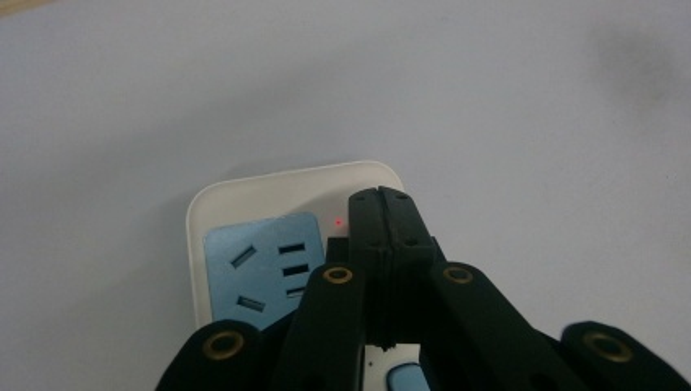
<question>Distance from the spot at (214, 250) to the spot at (28, 184), in cm?</question>
<answer>8</answer>
<question>For the power strip at (268, 237) and the spot at (533, 352), whose distance to the camera is larger?</question>
<answer>power strip at (268, 237)</answer>
<question>Give me the depth of the spot at (145, 80). [cm]</question>
<answer>15</answer>
